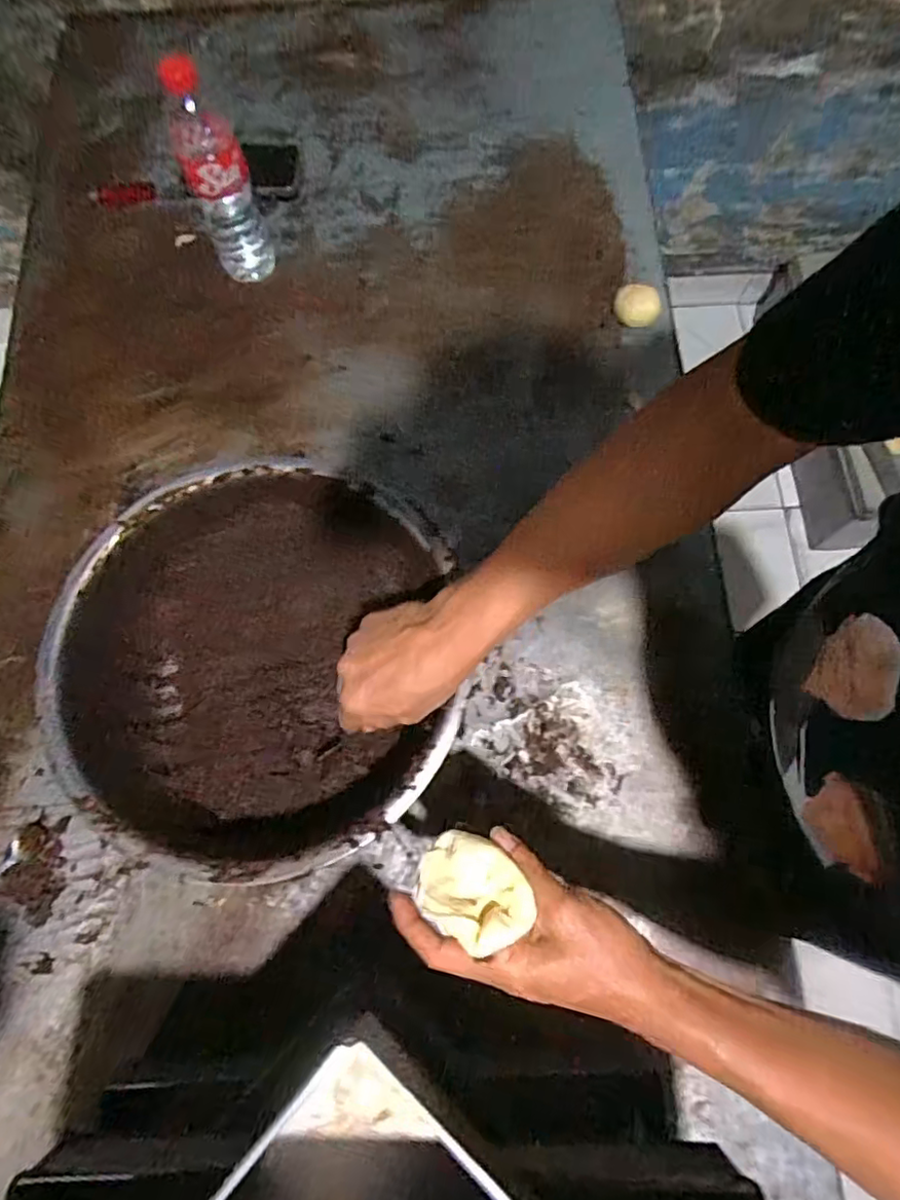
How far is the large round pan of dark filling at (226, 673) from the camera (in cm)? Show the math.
Opposite edges: (34, 686), (468, 686)
True size ≈ 40.0 cm
Size in the image = 468 - 34 = 434 px
Focal length ≈ 610 px
Depth = focal length × true size / size in the image = 610 × 40.0 / 434 = 56.2 cm
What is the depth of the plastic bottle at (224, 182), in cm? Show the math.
Opposite edges: (173, 53), (255, 282)
True size ≈ 26.8 cm
Size in the image = √((255 - 173)² + (282 - 53)²) = 243 px
Depth = focal length × true size / size in the image = 610 × 26.8 / 243 = 67.3 cm
